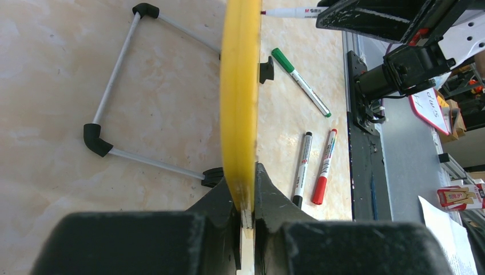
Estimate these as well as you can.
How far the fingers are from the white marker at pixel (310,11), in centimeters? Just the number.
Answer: 17.6
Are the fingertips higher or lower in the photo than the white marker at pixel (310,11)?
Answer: lower
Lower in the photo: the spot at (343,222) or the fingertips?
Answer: the spot at (343,222)
